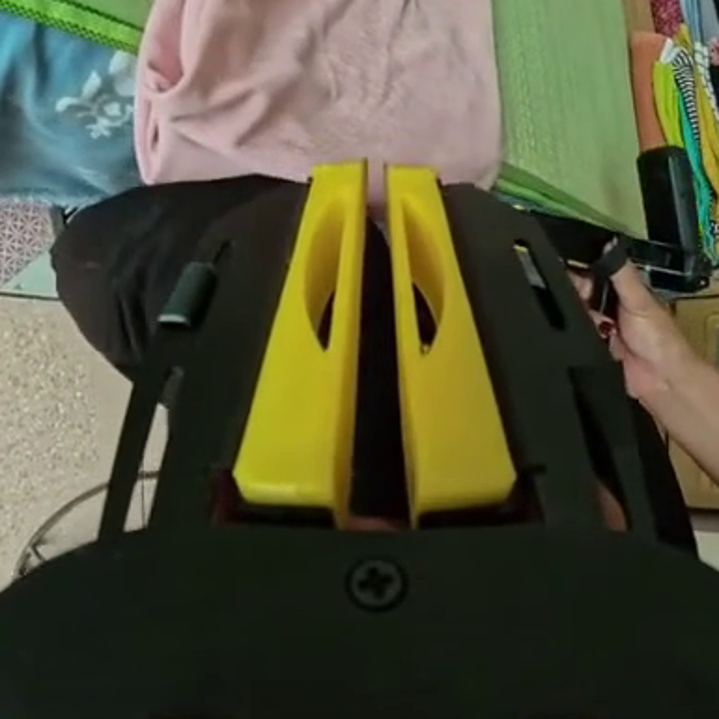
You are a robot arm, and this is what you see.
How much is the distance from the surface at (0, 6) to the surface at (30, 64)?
4.7 cm
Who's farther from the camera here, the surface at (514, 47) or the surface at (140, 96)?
the surface at (514, 47)
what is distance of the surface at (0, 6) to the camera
19.1 cm
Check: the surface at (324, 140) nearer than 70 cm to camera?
yes
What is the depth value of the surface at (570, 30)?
76.7 cm
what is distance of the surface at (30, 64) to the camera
23.7 cm
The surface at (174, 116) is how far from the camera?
25.8 cm
